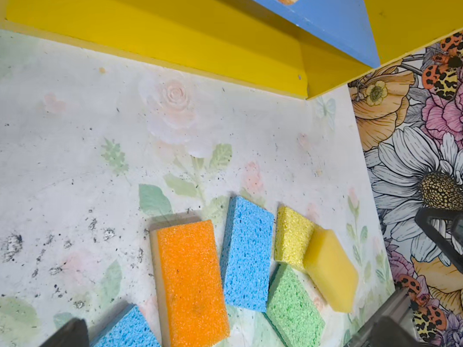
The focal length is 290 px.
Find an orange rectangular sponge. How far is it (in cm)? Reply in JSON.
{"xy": [185, 260], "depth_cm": 29.3}
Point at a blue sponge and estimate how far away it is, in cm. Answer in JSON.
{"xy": [249, 227], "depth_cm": 37.3}
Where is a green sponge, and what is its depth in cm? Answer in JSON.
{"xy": [292, 312], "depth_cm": 39.3}
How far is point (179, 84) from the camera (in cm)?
36.0
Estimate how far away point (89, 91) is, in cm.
27.9
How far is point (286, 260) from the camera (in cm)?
41.2
